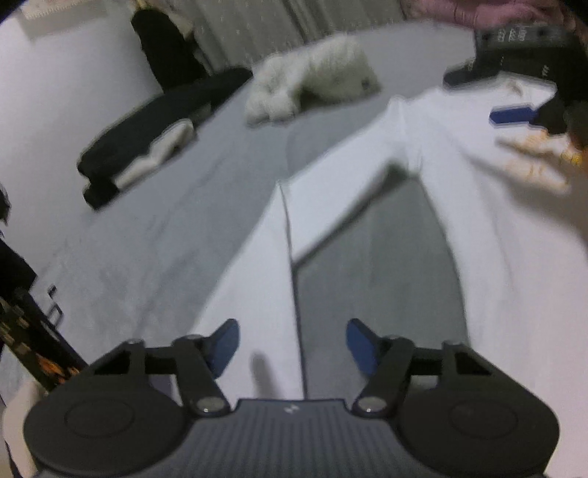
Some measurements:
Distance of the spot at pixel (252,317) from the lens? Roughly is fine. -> 20 centimeters
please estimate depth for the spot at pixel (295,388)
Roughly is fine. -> 15 centimeters
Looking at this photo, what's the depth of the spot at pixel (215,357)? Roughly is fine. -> 10 centimeters
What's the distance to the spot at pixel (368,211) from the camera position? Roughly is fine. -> 22 centimeters
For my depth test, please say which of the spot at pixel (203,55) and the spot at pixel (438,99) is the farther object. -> the spot at pixel (203,55)
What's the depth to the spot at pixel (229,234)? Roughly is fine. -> 28 centimeters
